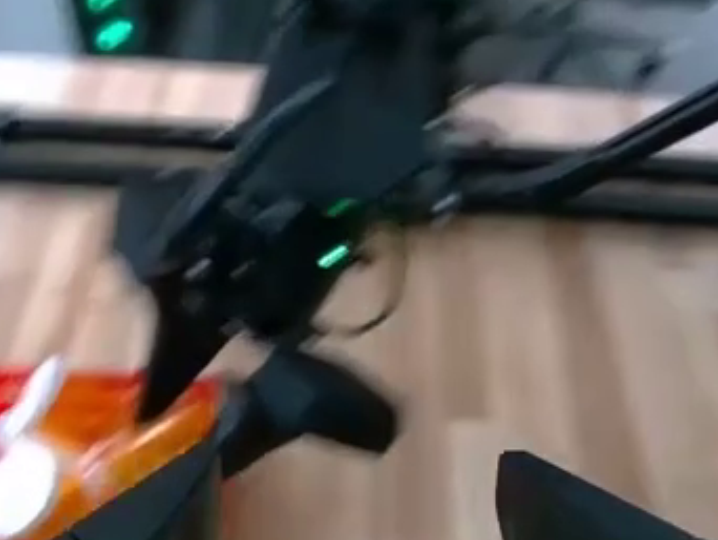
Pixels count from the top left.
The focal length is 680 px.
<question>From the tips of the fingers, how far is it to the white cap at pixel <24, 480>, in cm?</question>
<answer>27.6</answer>
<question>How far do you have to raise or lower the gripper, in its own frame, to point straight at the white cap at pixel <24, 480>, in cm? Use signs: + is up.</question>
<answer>-11.3</answer>
